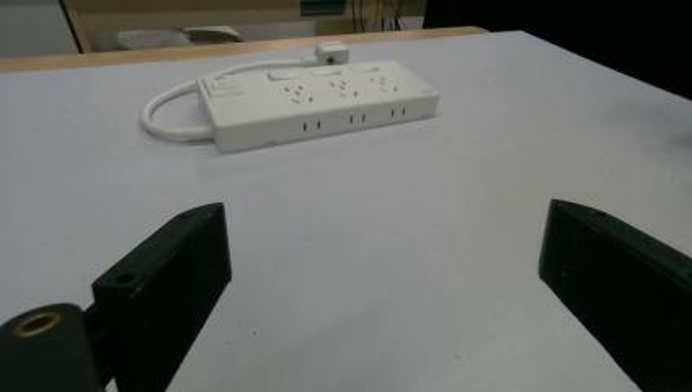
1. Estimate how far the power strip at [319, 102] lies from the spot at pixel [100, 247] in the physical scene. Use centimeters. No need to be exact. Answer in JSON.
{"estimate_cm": 19}
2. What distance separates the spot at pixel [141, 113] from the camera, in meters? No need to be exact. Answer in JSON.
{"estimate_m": 0.30}
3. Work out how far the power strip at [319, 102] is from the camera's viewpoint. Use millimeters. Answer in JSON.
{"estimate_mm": 303}
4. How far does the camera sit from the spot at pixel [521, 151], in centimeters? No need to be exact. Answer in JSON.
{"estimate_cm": 33}
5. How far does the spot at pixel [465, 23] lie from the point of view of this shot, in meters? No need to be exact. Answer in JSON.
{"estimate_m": 1.35}
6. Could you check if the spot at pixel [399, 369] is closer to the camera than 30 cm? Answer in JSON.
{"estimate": true}
